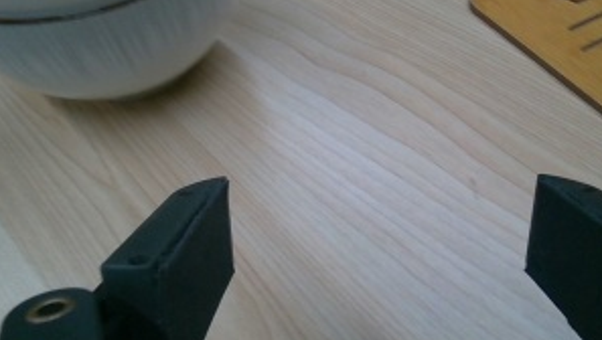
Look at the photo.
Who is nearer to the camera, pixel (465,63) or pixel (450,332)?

Pixel (450,332)

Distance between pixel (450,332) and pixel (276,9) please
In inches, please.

Approximately 7.4 inches

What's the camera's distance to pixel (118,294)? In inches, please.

Approximately 2.7 inches

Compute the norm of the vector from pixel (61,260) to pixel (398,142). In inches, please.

Approximately 5.4 inches

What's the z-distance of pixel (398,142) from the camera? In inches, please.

Approximately 7.3 inches

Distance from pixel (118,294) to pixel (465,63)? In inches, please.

Approximately 7.7 inches

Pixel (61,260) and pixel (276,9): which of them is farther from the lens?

Pixel (276,9)

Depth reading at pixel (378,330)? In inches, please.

Approximately 5.6 inches

